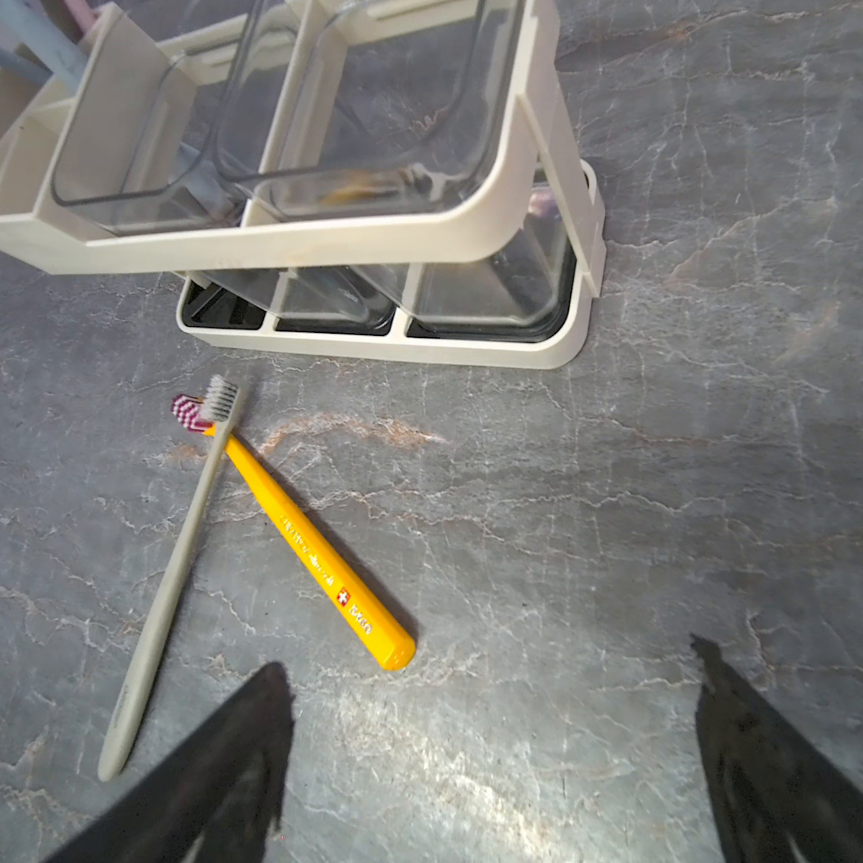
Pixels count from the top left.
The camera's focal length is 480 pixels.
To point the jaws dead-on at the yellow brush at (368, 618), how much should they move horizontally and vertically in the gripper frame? Go 49 mm left and 64 mm down.
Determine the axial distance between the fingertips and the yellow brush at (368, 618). Something like 76 mm.
